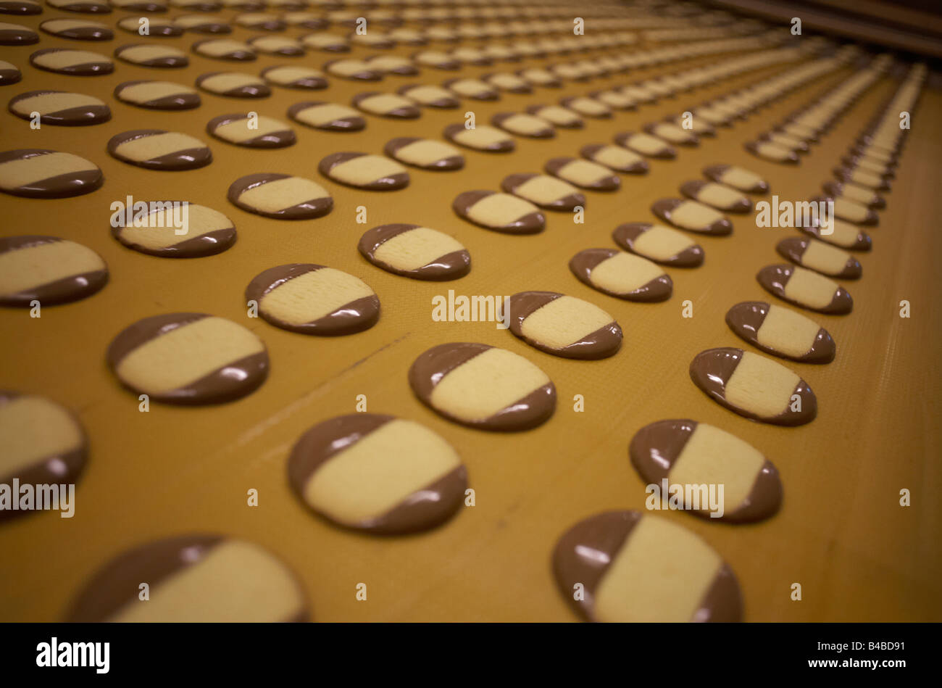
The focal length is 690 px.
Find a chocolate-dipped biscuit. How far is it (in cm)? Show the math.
Pixel: (192, 584)
Endpoints: (79, 592), (298, 583)
Apparent size = √((298 - 79)² + (592 - 583)²) = 219 px
Actual size ≈ 6.0 cm
Distance = focal length · actual size / apparent size = 690 · 6.0 / 219 = 18.9 cm
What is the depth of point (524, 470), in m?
0.26
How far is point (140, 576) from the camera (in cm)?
18.9
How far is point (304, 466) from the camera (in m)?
0.23
